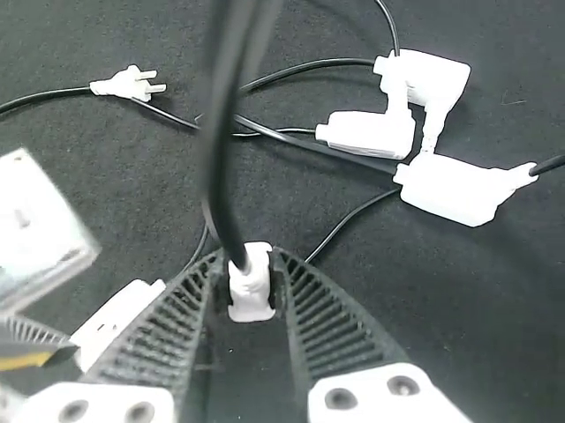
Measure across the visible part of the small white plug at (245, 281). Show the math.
Actual size: about 1.2 cm
Endpoints: (229, 282), (269, 281)
Apparent size = sqrt((269 - 229)^2 + (282 - 281)^2) = 40 px
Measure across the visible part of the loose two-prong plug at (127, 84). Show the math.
Actual size: about 2.3 cm
Endpoints: (126, 98), (130, 65)
Apparent size = sqrt((130 - 126)^2 + (98 - 65)^2) = 33 px
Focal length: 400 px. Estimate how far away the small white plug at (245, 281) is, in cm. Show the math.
Distance from the camera = focal length * actual size / apparent size = 400 * 1.2 / 40 = 12.0 cm
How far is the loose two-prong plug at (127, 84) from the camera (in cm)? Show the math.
Distance from the camera = focal length * actual size / apparent size = 400 * 2.3 / 33 = 27.9 cm
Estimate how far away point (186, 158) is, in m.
0.259
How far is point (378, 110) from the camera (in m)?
0.264
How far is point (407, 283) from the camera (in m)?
0.223
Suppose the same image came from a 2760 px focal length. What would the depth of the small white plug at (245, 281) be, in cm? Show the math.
Distance from the camera = focal length * actual size / apparent size = 2760 * 1.2 / 40 = 82.8 cm
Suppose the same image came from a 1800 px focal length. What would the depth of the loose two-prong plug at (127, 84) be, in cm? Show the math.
Distance from the camera = focal length * actual size / apparent size = 1800 * 2.3 / 33 = 125.5 cm
